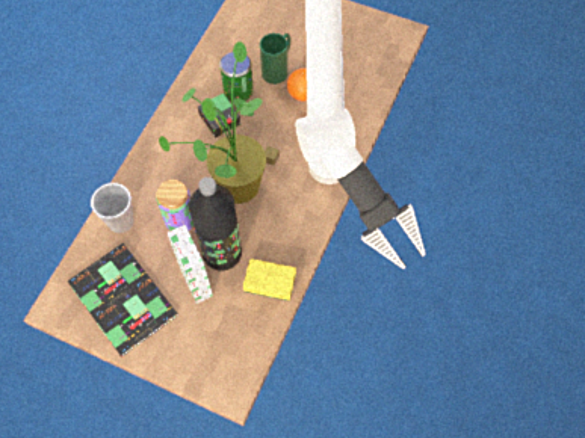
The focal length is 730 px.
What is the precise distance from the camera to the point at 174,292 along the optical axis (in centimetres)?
155.5

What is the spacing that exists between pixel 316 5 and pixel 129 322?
0.759 metres

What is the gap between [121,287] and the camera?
1.548 m

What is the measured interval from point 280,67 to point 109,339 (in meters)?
0.749

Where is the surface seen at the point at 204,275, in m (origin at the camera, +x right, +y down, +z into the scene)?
(-0.175, 0.113, 1.440)

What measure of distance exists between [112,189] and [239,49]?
0.449m

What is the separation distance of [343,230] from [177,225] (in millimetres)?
1174

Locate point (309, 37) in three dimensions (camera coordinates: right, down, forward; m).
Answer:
(0.027, -0.298, 1.192)

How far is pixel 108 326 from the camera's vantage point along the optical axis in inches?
59.43

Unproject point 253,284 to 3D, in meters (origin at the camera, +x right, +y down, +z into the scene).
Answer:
(-0.083, 0.139, 1.528)

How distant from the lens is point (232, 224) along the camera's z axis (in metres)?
1.414

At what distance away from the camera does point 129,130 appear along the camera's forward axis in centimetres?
286.2

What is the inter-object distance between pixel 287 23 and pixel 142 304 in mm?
831

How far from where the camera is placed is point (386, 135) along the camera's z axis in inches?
112.10

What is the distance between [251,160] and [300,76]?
284 mm

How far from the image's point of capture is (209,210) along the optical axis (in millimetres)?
1349

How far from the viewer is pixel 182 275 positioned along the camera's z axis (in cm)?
157.2

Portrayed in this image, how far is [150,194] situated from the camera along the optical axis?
166.2 cm
